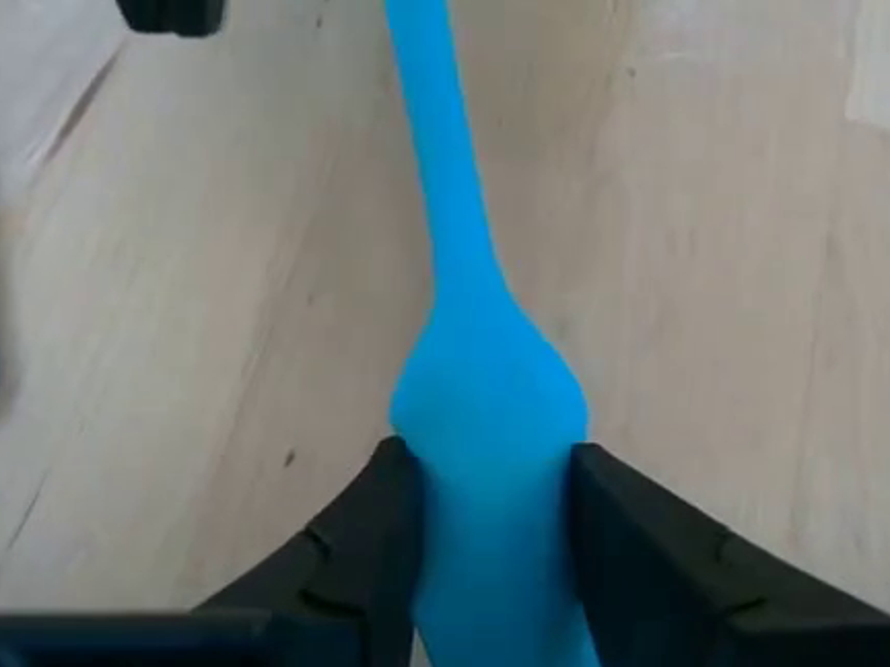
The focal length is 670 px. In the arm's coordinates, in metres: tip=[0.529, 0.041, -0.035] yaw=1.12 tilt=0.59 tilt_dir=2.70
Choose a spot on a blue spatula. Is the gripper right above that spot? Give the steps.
Blue spatula: pixel (481, 408)
Where the gripper would land: (500, 478)
Error right in the image ≈ -0.004 m
Error up in the image ≈ 0.010 m
Image right, in the arm's axes = (cos(yaw), sin(yaw)) = (cos(1.12), sin(1.12)) = (0.436, 0.900)
Image up, in the arm's axes = (-sin(yaw), cos(yaw)) = (-0.900, 0.436)
Move = error right × image right + error up × image up = -0.004 × (0.436, 0.900) + 0.010 × (-0.900, 0.436) = (-0.011, 0.001) m
Goal = tip + move = (0.529, 0.041) + (-0.011, 0.001) = (0.518, 0.042) m
Length of the move = √((-0.011)² + 0.001²) = 0.011 m
Lined up (within 0.02 m)? 0.011 < 0.02, so yes
